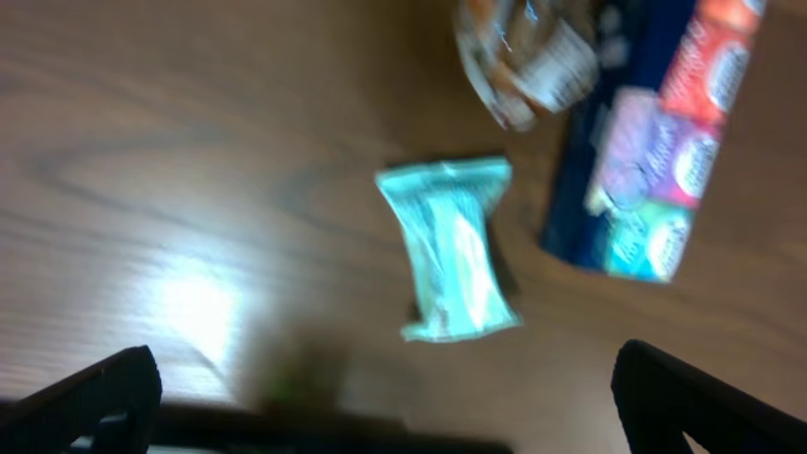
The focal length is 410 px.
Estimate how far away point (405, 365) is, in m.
0.308
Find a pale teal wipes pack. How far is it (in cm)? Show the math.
Location: (441, 194)
Endpoints: (442, 162), (464, 338)
Apparent size = sqrt((464 - 442)^2 + (338 - 162)^2) = 177 px
Real size: about 11.8 cm
Distance from the camera = focal length * real size / apparent size = 410 * 11.8 / 177 = 27.3 cm
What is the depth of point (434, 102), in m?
0.271
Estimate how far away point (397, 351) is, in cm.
30.5
